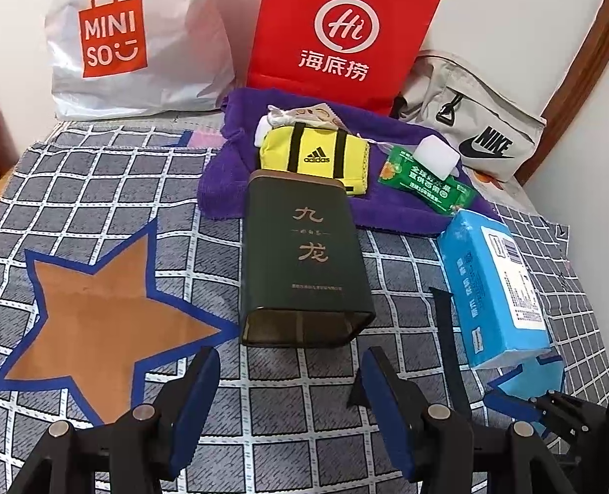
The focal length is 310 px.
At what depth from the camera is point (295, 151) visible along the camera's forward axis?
0.31 m

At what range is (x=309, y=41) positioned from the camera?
346 millimetres

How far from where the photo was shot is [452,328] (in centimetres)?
26.7

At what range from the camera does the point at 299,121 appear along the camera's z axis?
0.31 m

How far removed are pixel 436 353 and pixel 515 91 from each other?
2.199ft

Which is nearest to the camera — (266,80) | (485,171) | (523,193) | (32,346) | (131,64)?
(32,346)

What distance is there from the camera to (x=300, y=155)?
1.012 feet

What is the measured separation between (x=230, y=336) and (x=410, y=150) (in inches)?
13.91

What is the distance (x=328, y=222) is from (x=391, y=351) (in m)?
0.12

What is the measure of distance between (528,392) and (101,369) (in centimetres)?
40.4

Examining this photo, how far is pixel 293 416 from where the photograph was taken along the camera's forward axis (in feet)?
0.59

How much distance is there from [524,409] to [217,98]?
48.7cm

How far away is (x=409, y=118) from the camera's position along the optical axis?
486mm

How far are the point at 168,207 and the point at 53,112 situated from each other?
1.049ft

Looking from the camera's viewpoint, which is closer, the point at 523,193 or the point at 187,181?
the point at 187,181

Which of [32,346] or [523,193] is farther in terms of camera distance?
[523,193]

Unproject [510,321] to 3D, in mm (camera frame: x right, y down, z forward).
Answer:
(182, 60, 217)

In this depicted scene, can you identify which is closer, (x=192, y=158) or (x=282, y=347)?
(x=282, y=347)

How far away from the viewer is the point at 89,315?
0.583 ft

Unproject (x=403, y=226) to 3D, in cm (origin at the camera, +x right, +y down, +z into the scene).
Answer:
(10.1, -2.2, 30.3)

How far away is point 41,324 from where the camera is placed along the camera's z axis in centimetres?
15.9

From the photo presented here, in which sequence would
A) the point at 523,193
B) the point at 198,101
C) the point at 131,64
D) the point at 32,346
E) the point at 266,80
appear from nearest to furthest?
the point at 32,346 < the point at 131,64 < the point at 198,101 < the point at 266,80 < the point at 523,193

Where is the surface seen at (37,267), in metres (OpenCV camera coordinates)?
(-0.220, 0.011, 0.181)
